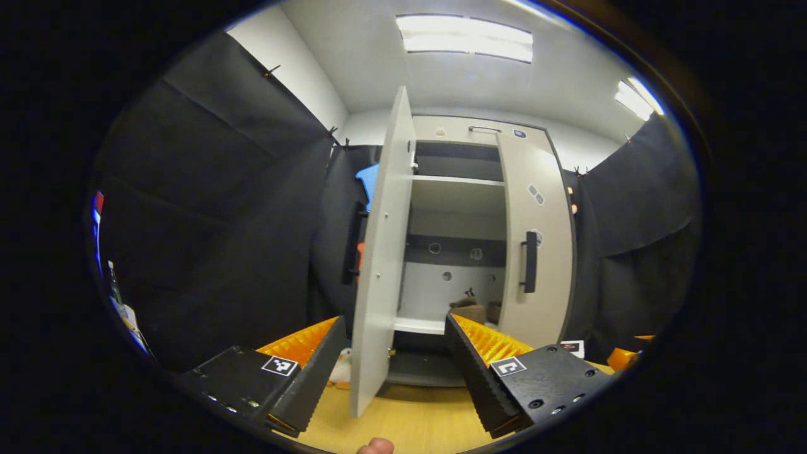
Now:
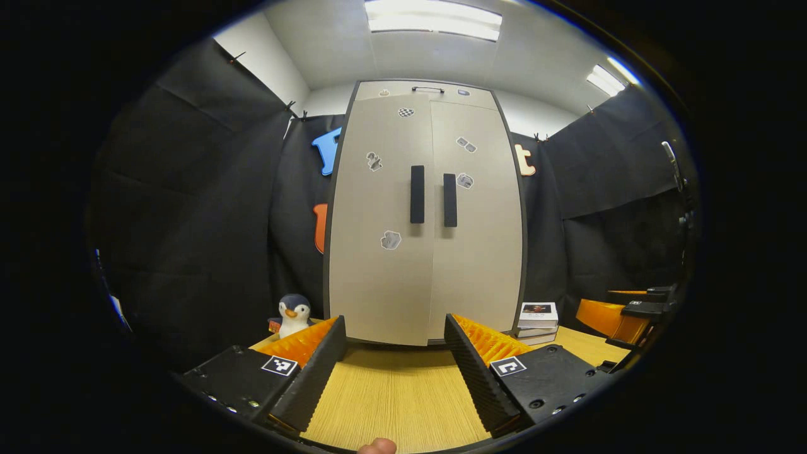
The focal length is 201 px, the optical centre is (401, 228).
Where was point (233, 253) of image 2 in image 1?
[270, 285]
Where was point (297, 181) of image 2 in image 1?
[340, 215]
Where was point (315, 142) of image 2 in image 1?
[359, 175]
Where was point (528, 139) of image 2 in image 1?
[569, 173]
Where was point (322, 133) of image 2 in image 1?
[366, 166]
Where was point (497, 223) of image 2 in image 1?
[552, 284]
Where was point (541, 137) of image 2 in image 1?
[581, 171]
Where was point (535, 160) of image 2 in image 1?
[576, 197]
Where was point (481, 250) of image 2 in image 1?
[535, 310]
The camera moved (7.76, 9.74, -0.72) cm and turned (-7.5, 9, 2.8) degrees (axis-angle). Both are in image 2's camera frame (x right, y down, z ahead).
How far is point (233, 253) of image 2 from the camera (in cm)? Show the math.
In image 1: (270, 285)
Lens distortion: too large to triangulate
Depth by eye ≈ 64.1 cm
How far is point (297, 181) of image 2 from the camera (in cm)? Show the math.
In image 1: (340, 215)
Lens distortion: too large to triangulate
Depth by eye ≈ 96.8 cm
